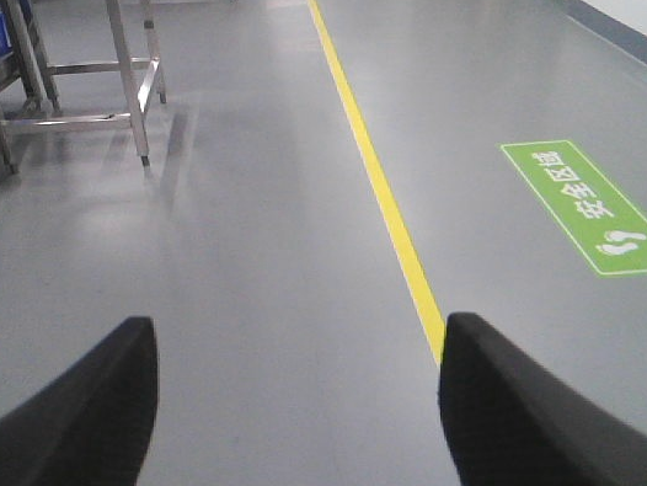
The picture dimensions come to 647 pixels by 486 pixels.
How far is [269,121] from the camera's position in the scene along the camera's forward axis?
2478mm

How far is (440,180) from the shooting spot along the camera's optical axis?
2.070 metres

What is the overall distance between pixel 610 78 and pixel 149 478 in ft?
8.545

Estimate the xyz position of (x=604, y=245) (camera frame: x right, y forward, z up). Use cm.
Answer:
(79.8, 177.3, -0.5)

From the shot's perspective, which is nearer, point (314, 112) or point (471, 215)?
point (471, 215)

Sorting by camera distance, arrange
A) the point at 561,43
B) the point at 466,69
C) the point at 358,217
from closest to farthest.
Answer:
the point at 358,217, the point at 466,69, the point at 561,43

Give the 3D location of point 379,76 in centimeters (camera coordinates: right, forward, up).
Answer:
(26.5, 284.5, 78.8)

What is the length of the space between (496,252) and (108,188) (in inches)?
50.38

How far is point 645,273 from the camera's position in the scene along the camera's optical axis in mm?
1674

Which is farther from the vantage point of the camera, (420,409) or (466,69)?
(466,69)

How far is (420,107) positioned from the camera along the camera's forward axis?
2.561m

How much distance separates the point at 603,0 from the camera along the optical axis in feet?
10.571

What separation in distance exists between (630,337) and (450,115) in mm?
1279

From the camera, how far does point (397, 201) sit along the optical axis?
1.970 meters

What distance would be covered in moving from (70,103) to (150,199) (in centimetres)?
97.7

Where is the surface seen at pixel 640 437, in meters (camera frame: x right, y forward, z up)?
(0.040, 0.080, -0.024)

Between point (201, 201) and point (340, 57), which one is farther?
point (340, 57)

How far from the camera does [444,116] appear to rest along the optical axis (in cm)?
248.9

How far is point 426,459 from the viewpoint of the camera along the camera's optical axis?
121.9 centimetres

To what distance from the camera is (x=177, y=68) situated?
9.800 ft

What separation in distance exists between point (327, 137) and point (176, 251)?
33.51 inches

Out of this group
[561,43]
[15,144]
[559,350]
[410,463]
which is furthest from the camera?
[561,43]

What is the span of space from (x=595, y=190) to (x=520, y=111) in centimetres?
62.4
